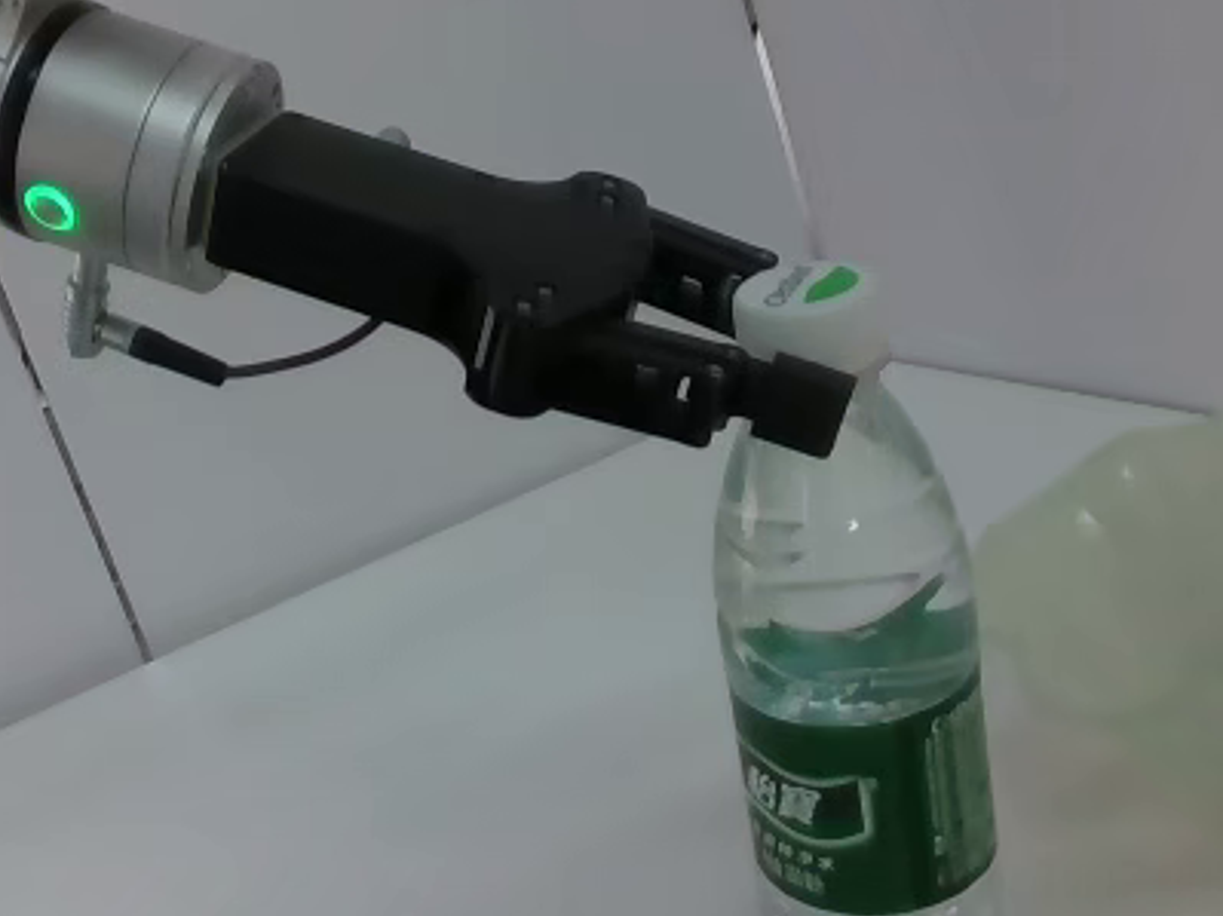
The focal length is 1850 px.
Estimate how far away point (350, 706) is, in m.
0.765
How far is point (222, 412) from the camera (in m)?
0.904
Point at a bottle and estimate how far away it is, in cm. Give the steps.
Pixel: (838, 556)
Endpoints: (724, 648), (974, 616)
Apparent size = sqrt((974 - 724)**2 + (648 - 616)**2) = 252 px
True size ~ 6.0 cm
Depth = focal length * true size / apparent size = 1850 * 6.0 / 252 = 44.0 cm
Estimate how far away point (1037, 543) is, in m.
0.581
